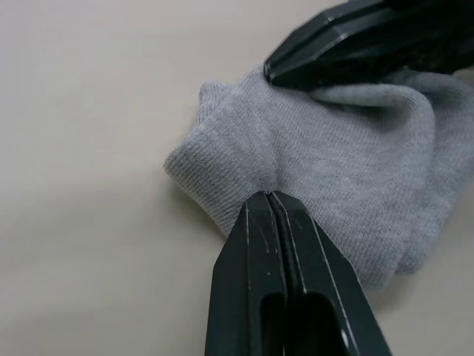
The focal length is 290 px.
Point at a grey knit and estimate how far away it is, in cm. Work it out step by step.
Location: (375, 157)
Edge pixels: (201, 104), (455, 199)
Apparent size = sqrt((455 - 201)^2 + (199 - 104)^2) = 271 px
Real size ≈ 9.3 cm
Depth = focal length * real size / apparent size = 290 * 9.3 / 271 = 10.0 cm
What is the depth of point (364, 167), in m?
0.103
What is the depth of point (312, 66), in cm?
11.3
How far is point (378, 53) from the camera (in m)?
0.113
